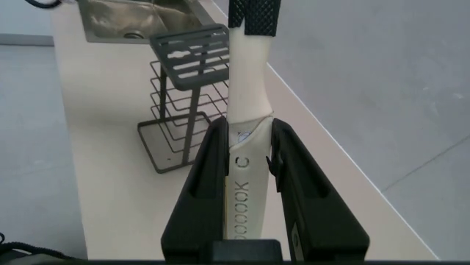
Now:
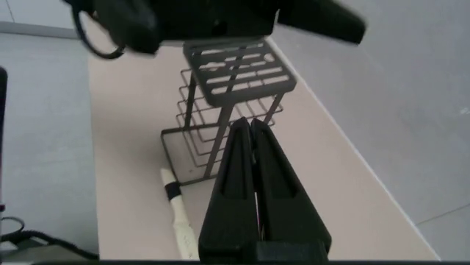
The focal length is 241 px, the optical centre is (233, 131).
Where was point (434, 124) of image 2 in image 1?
[391, 99]
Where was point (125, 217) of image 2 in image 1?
[108, 206]
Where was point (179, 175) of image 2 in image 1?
[158, 164]
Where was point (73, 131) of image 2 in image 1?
[49, 139]
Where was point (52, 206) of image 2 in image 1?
[33, 216]
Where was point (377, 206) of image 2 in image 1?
[346, 177]
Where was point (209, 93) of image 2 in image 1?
[176, 77]
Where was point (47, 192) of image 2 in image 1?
[26, 203]
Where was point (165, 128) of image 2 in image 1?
[141, 121]
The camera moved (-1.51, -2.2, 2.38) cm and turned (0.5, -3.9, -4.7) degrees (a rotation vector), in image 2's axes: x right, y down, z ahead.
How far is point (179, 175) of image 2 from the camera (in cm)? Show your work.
Match in image 1: (158, 164)
Lens distortion: small
Corrected for the turn = (158, 164) rotated by (-0.5, 3.9, 4.7) degrees = (173, 160)
Shift in y = 160 - 175 = -15 px
Pixels from centre = 160 - 131 = 29 px
Depth = (focal length * move down - pixels from centre * move ahead) / shift = (241 * (-2.2) - 29 * 2.38) / (-15) = (-530.2 - 69.02) / (-15) = -599.22 / (-15) = 39.9 cm
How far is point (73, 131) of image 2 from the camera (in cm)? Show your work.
Match in image 1: (49, 139)
Lens distortion: small
Corrected for the turn = (49, 139) rotated by (-0.5, 3.9, 4.7) degrees = (74, 127)
Shift in y = 127 - 131 = -4 px, too small to triangulate
Depth ≈ 119.6 cm
